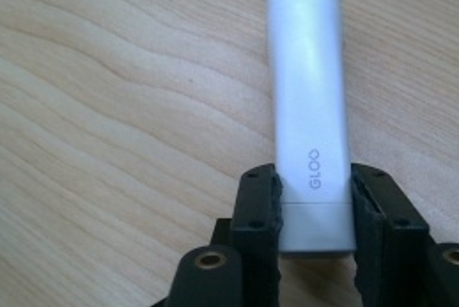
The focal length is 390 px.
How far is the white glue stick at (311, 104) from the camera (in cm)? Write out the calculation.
Actual size ≈ 1.7 cm
Endpoints: (276, 106), (345, 103)
Apparent size = √((345 − 276)² + (106 − 103)²) = 69 px
Depth = focal length × actual size / apparent size = 390 × 1.7 / 69 = 9.6 cm
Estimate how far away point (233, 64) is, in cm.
14.2
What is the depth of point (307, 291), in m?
0.115
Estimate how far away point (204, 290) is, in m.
0.061
